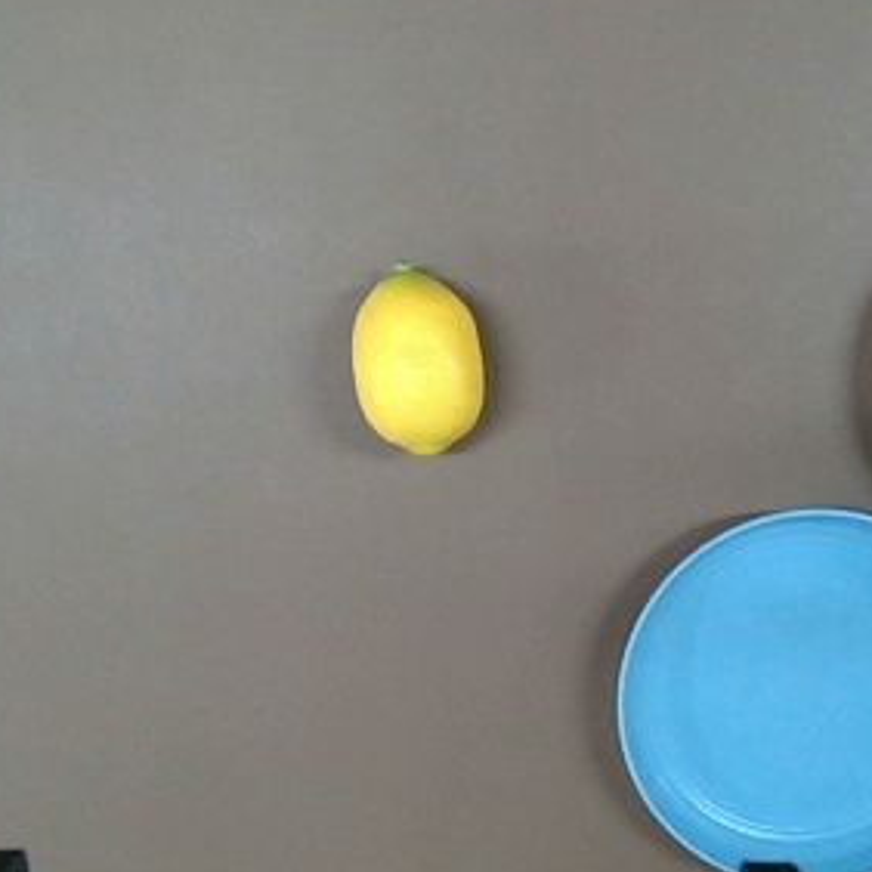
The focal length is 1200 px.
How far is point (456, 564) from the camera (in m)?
0.63
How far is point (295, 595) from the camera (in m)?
0.63
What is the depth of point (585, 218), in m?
0.61
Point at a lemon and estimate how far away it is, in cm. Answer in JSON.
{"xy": [422, 369], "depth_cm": 55.9}
